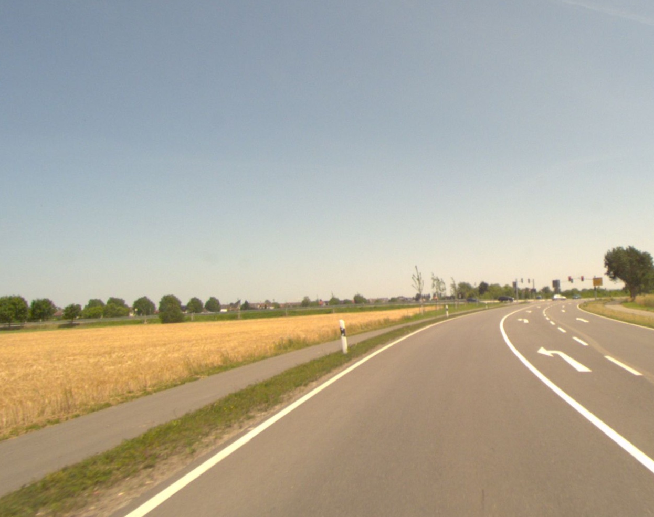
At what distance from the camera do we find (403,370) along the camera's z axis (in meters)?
10.9

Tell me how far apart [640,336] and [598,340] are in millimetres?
2596

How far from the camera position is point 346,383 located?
972 centimetres

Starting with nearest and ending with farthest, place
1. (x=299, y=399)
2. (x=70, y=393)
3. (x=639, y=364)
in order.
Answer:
(x=299, y=399) → (x=639, y=364) → (x=70, y=393)

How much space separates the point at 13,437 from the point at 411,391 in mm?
8743

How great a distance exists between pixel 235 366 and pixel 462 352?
35.4ft

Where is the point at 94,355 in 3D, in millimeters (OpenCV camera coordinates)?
(-11510, 5191, 28439)

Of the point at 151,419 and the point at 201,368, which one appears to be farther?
the point at 201,368

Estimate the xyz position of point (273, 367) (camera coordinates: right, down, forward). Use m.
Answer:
(-1.93, 4.45, 20.35)

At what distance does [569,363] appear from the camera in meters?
10.3

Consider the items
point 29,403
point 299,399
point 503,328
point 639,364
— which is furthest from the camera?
point 503,328

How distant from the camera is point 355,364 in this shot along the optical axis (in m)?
12.5

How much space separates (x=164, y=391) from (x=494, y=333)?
13178 millimetres

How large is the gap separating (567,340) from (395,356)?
284 inches

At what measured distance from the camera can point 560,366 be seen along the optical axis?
10021mm

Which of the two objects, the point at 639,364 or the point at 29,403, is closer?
the point at 639,364

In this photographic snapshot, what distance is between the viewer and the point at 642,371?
8732mm

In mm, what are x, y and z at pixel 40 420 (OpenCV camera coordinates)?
(-6779, 4076, 13677)

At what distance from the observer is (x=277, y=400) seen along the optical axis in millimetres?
8477

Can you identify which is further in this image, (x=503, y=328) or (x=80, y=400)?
(x=503, y=328)

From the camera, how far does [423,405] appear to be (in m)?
7.16

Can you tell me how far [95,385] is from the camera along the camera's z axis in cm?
1606

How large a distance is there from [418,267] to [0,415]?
51778 millimetres
